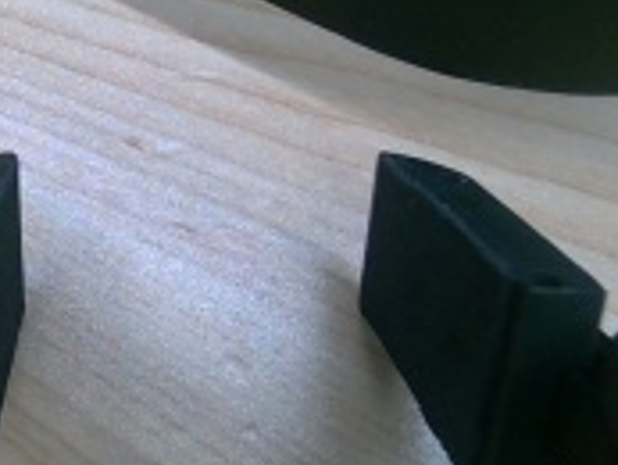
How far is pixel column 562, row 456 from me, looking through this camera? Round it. 8 cm
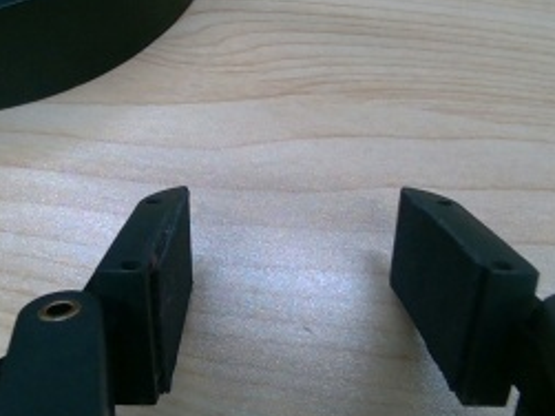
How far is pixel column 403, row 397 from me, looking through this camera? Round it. 10 cm
